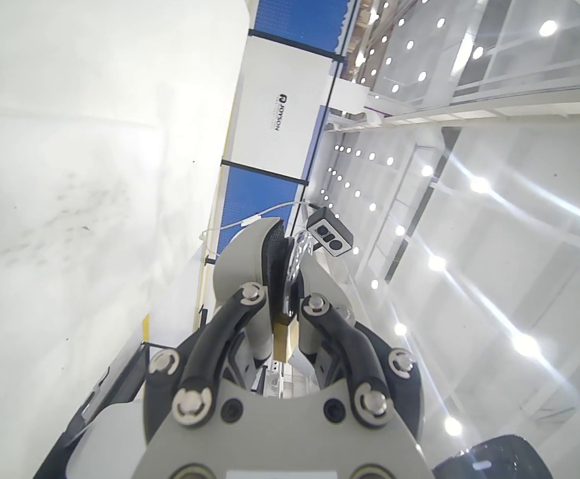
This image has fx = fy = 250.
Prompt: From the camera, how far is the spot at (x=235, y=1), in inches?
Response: 16.6 in

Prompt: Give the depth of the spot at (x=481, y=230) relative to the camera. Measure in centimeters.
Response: 429.9 cm

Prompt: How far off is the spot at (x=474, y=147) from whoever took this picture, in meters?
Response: 4.407 m

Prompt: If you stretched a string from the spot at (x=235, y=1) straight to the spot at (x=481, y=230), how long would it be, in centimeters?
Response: 527.2 cm

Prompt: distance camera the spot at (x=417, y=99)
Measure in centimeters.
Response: 514.5 cm

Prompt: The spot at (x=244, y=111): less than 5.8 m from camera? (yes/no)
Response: Yes

